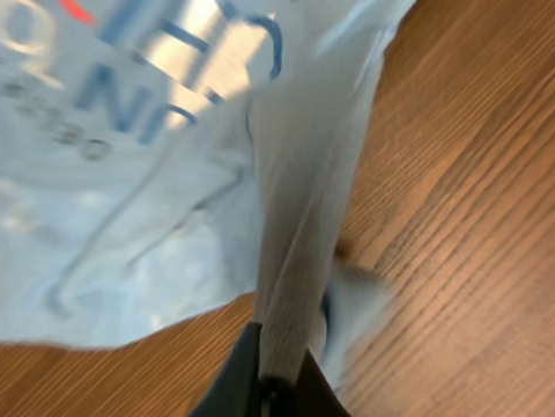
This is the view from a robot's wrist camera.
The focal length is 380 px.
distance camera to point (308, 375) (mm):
67
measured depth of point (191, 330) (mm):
250
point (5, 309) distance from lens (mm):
253
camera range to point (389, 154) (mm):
230
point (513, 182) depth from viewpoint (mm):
229
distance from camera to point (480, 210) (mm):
232
